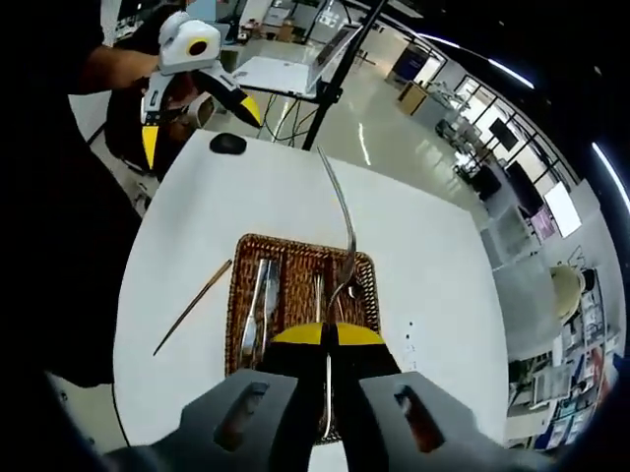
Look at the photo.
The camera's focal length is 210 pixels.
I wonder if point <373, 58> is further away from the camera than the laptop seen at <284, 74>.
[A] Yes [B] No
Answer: A
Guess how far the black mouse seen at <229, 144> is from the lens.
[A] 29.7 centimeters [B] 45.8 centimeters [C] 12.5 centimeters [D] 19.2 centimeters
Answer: B
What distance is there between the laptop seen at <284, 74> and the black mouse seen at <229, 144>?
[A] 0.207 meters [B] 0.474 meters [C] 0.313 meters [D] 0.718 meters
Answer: C
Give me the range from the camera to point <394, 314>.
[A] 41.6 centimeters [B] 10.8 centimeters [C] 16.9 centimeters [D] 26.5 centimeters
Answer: A
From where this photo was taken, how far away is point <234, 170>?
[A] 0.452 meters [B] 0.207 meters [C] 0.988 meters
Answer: A
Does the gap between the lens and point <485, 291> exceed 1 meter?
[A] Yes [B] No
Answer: B
